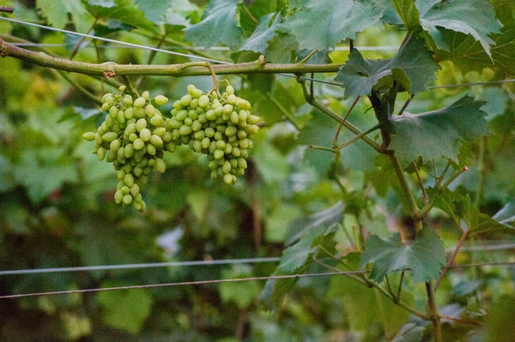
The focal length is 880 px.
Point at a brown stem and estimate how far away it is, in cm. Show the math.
Pixel: (451, 259)
Endpoints: (434, 291), (467, 231)
Apparent size = √((467 - 434)² + (291 - 231)²) = 68 px
True size ≈ 11.7 cm
Depth = focal length · true size / apparent size = 880 · 11.7 / 68 = 151.4 cm
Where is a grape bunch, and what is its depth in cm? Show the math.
Pixel: (131, 142)
Endpoints: (124, 86), (136, 209)
Apparent size = √((136 - 124)² + (209 - 86)²) = 124 px
True size ≈ 17.1 cm
Depth = focal length · true size / apparent size = 880 · 17.1 / 124 = 121.4 cm
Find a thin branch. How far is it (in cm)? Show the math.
Pixel: (338, 118)
Endpoints: (269, 64), (384, 153)
Apparent size = √((384 - 269)² + (153 - 64)²) = 145 px
True size ≈ 23.5 cm
Depth = focal length · true size / apparent size = 880 · 23.5 / 145 = 142.6 cm
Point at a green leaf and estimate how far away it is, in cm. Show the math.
Pixel: (389, 70)
Endpoints: (335, 79), (436, 63)
Apparent size = √((436 - 335)² + (79 - 63)²) = 102 px
True size ≈ 14.5 cm
Depth = focal length · true size / apparent size = 880 · 14.5 / 102 = 125.1 cm
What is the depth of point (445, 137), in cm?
130.2
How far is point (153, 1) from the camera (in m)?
1.567
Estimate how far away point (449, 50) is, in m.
1.306
